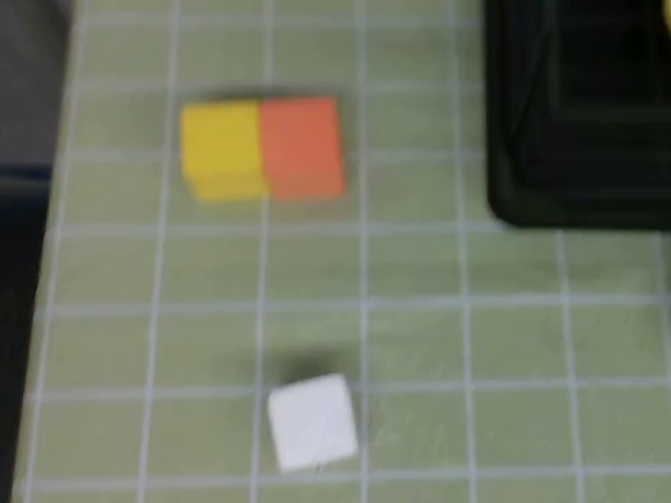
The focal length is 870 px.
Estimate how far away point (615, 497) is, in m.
0.40
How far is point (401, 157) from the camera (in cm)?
45.5
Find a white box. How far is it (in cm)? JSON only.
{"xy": [312, 421], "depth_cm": 37.5}
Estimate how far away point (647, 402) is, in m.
0.41
